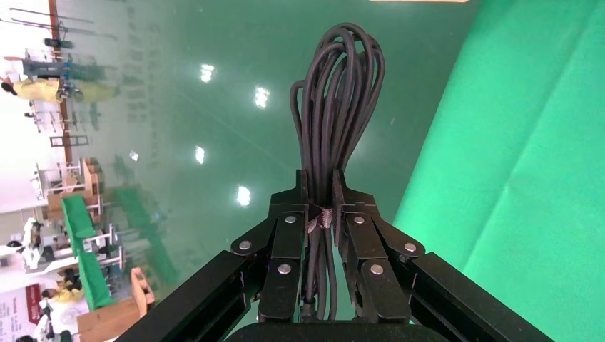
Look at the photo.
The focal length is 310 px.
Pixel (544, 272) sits 0.331 m from the camera.
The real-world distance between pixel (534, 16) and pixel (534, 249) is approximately 0.248 m.
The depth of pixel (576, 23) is 0.303 m.
